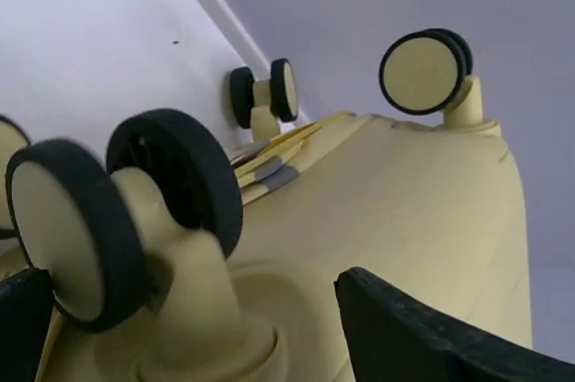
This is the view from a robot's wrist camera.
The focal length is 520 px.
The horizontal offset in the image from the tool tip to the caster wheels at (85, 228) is 24 millimetres to the left.
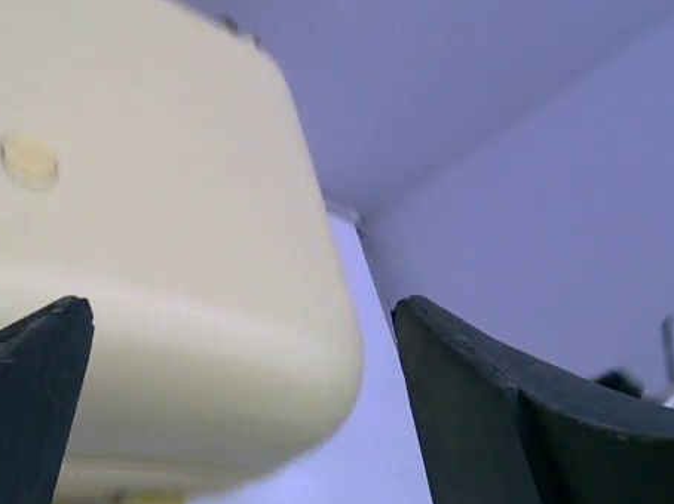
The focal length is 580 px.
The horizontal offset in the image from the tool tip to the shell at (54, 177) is 91 millimetres to the left.
